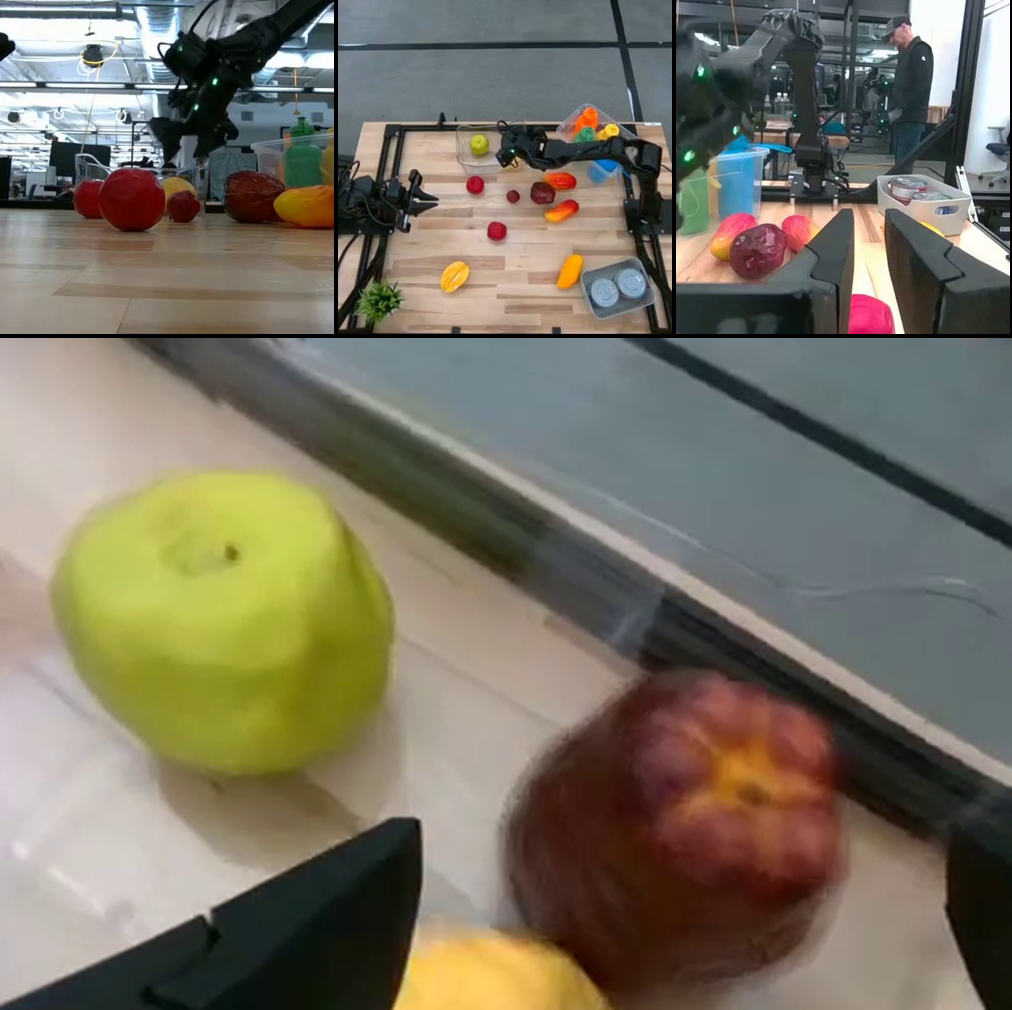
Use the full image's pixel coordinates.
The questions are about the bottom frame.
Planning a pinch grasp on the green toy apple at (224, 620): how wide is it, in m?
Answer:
approx. 0.067 m
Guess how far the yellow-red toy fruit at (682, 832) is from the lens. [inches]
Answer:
approx. 5.7 in
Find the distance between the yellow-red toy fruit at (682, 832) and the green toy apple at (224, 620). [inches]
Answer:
approx. 4.2 in
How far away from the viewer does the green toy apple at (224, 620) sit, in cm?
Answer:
approx. 17.2 cm
